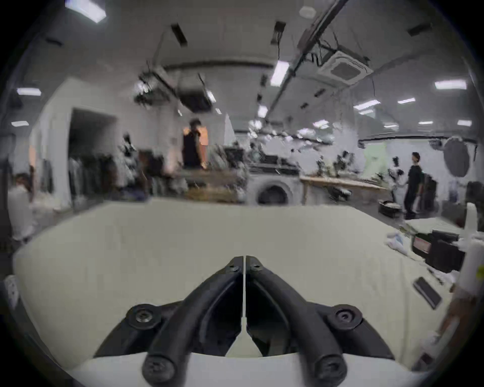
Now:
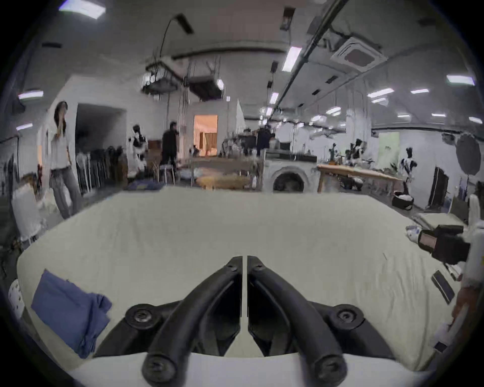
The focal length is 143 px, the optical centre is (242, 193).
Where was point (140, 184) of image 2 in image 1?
[129, 194]
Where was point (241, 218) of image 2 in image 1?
[219, 229]
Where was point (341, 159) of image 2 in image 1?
[328, 170]
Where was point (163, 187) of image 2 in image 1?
[153, 197]
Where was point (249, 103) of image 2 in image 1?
[238, 116]
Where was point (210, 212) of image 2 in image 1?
[191, 223]
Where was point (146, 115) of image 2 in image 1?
[137, 125]
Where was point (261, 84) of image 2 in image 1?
[250, 97]
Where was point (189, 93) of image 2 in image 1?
[180, 104]
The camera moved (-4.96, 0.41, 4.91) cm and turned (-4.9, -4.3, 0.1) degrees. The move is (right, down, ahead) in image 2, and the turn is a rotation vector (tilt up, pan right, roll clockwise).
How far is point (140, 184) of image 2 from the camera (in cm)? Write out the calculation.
Match in image 1: (129, 194)
Lens distortion: too large to triangulate
Estimated depth ≈ 85.1 cm
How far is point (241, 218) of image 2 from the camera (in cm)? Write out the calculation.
Match in image 1: (219, 229)
Lens distortion: small
Without the rotation = (219, 229) rotated by (4.9, 4.3, -0.1) degrees = (230, 216)
Disparity in x = 230 - 241 = -11 px
Pixels from centre = 230 - 242 = -12 px
Depth = (focal length · move right - pixels from centre · move ahead) / disparity = (143 · (-4.96) - (-12) · 4.91) / (-11) = (-709.28 - (-58.92)) / (-11) = -650.36 / (-11) = 59.1 cm
